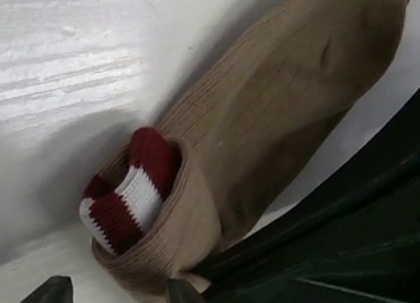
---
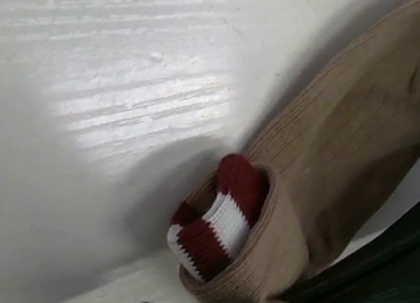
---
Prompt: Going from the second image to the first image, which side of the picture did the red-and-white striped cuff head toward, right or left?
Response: left

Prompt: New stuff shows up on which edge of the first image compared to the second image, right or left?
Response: right

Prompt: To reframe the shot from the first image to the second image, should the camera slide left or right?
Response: left

